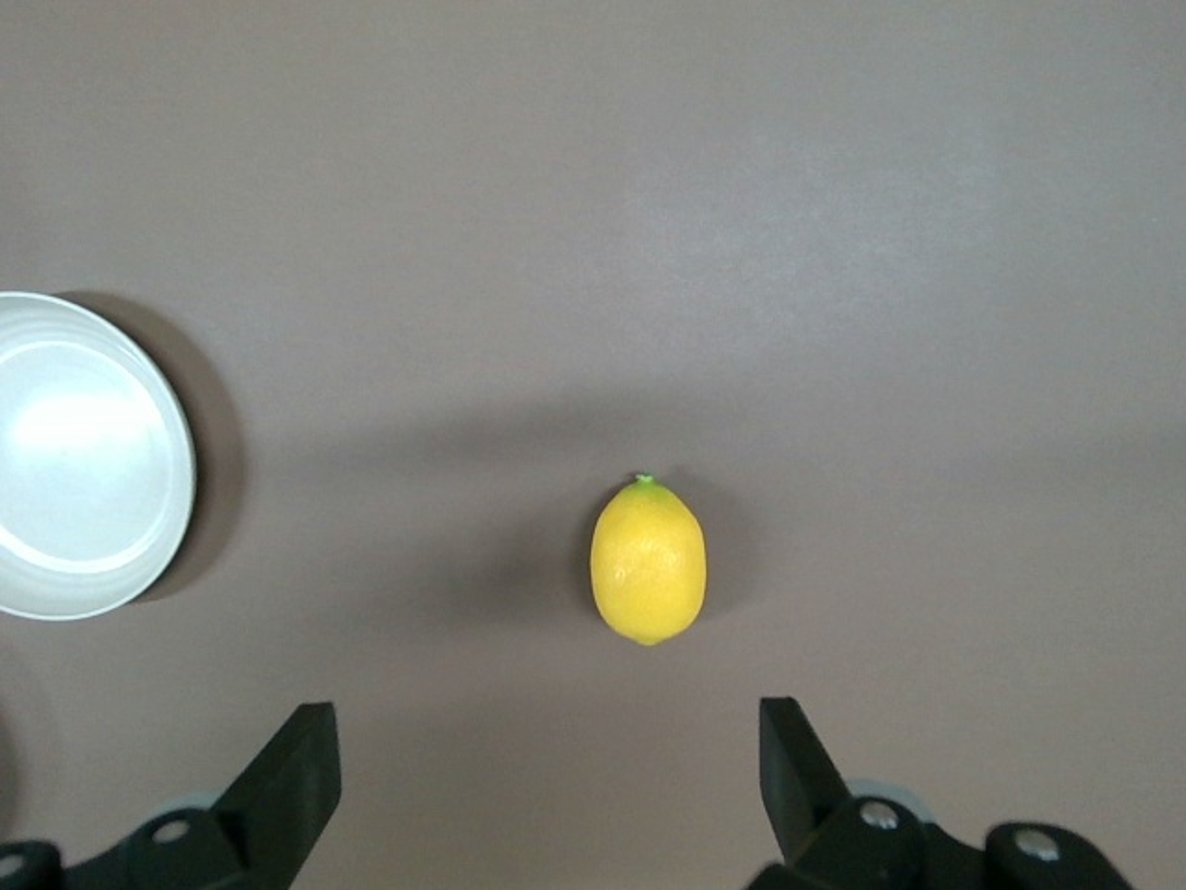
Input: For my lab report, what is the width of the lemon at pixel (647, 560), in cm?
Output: Somewhere near 6.1 cm.
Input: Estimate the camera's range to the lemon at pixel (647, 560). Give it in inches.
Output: The lemon at pixel (647, 560) sits about 14.2 in away.
